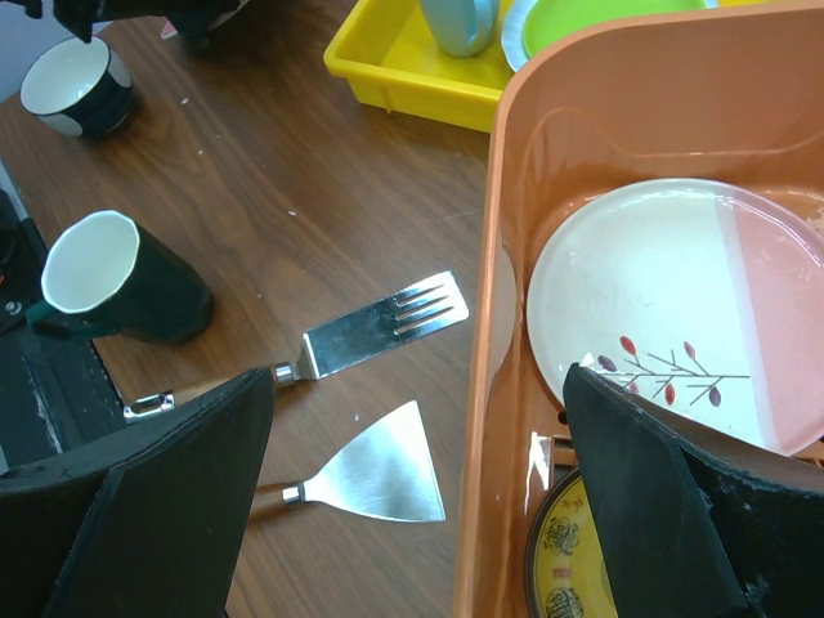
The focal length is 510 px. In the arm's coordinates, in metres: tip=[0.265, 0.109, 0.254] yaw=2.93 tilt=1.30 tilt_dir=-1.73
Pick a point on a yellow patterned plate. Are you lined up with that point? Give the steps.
Yellow patterned plate: pixel (568, 585)
Where the gripper would land if lowered straight down: (487, 472)
Error right in the picture ≈ 0.047 m
Error up in the picture ≈ -0.070 m
Picture right, in the arm's axes = (cos(yaw), sin(yaw)) = (cos(2.93), sin(2.93)) = (-0.978, 0.210)
Picture up, in the arm's axes = (-sin(yaw), cos(yaw)) = (-0.210, -0.978)
Move = error right × picture right + error up × picture up = 0.047 × (-0.978, 0.210) + (-0.070) × (-0.210, -0.978) = (-0.031, 0.078) m
Goal = tip + move = (0.265, 0.109) + (-0.031, 0.078) = (0.234, 0.187) m
Distance to move = √((-0.031)² + 0.078²) = 0.084 m
Lined up (within 0.02 m)? 0.084 ≥ 0.02, so no
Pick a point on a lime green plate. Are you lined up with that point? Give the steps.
Lime green plate: pixel (554, 19)
Where the gripper would land if lowered straight down: (487, 472)
Error right in the picture ≈ 0.087 m
Error up in the picture ≈ 0.391 m
Picture right, in the arm's axes = (cos(yaw), sin(yaw)) = (cos(2.93), sin(2.93)) = (-0.978, 0.210)
Picture up, in the arm's axes = (-sin(yaw), cos(yaw)) = (-0.210, -0.978)
Move = error right × picture right + error up × picture up = 0.087 × (-0.978, 0.210) + 0.391 × (-0.210, -0.978) = (-0.167, -0.364) m
Goal = tip + move = (0.265, 0.109) + (-0.167, -0.364) = (0.098, -0.255) m
Distance to move = √((-0.167)² + (-0.364)²) = 0.400 m
Lined up (within 0.02 m)? 0.400 ≥ 0.02, so no
